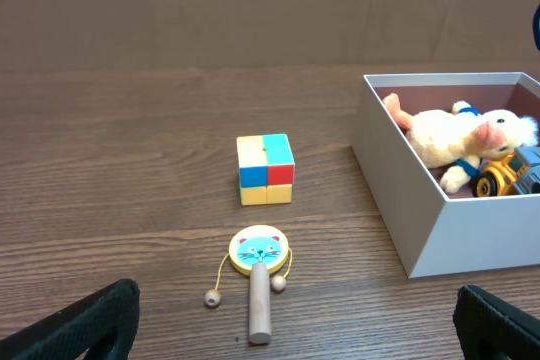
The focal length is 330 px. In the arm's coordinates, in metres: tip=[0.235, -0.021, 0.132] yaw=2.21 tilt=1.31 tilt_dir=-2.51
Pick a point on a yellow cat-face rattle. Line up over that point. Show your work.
Yellow cat-face rattle: pixel (259, 254)
Where the gripper would land: below the picture
Gap right in the picture ≈ -0.025 m
Gap up in the picture ≈ 0.111 m
Picture right, in the arm's axes = (cos(yaw), sin(yaw)) = (cos(2.21), sin(2.21)) = (-0.597, 0.803)
Picture up, in the arm's axes = (-sin(yaw), cos(yaw)) = (-0.803, -0.597)
Move = gap right × picture right + gap up × picture up = -0.025 × (-0.597, 0.803) + 0.111 × (-0.803, -0.597) = (-0.074, -0.086) m
Goal = tip + move = (0.235, -0.021) + (-0.074, -0.086) = (0.161, -0.107) m
Distance to move = √((-0.074)² + (-0.086)²) = 0.113 m
Lined up before moving (within 0.02 m)? 0.113 ≥ 0.02, so no
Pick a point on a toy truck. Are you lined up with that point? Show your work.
Toy truck: pixel (536, 170)
Where the gripper would land: below the picture
Gap right in the picture ≈ 0.207 m
Gap up in the picture ≈ 0.163 m
Picture right, in the arm's axes = (cos(yaw), sin(yaw)) = (cos(2.21), sin(2.21)) = (-0.597, 0.803)
Picture up, in the arm's axes = (-sin(yaw), cos(yaw)) = (-0.803, -0.597)
Move = gap right × picture right + gap up × picture up = 0.207 × (-0.597, 0.803) + 0.163 × (-0.803, -0.597) = (-0.254, 0.069) m
Goal = tip + move = (0.235, -0.021) + (-0.254, 0.069) = (-0.019, 0.048) m
Distance to move = √((-0.254)² + 0.069²) = 0.263 m
Lined up (within 0.02 m)? 0.263 ≥ 0.02, so no
